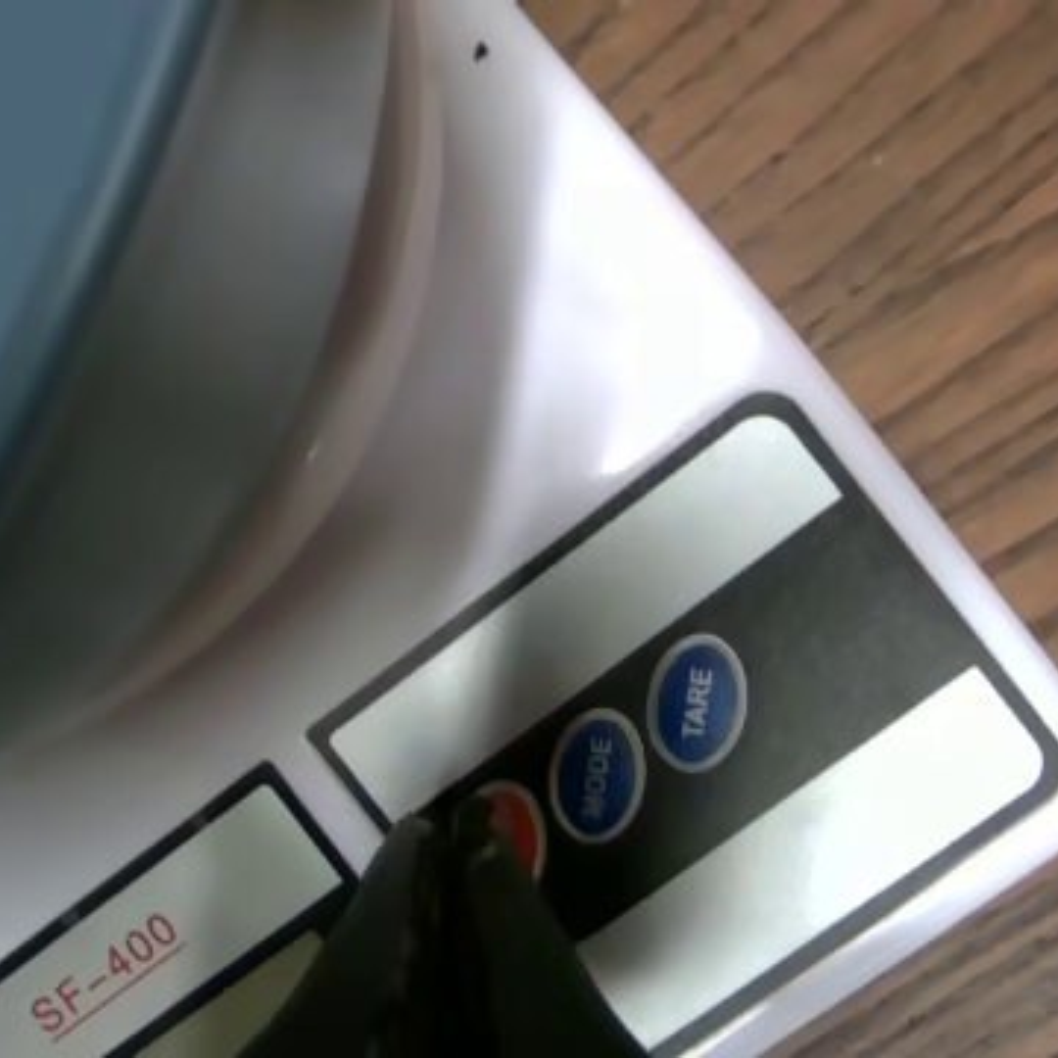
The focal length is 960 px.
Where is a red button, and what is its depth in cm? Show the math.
Pixel: (512, 806)
Endpoints: (498, 783), (543, 872)
Apparent size = sqrt((543 - 498)**2 + (872 - 783)**2) = 100 px
Physical size ~ 1.2 cm
Depth = focal length * physical size / apparent size = 960 * 1.2 / 100 = 11.5 cm
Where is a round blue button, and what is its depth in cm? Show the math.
Pixel: (697, 695)
Endpoints: (696, 636), (696, 771)
Apparent size = 771 - 636 = 135 px
Physical size ~ 1.6 cm
Depth = focal length * physical size / apparent size = 960 * 1.6 / 135 = 11.4 cm
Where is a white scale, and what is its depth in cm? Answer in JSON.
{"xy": [639, 601], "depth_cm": 11.0}
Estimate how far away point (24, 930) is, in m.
0.120
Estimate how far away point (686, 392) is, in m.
0.109
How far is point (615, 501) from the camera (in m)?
0.110
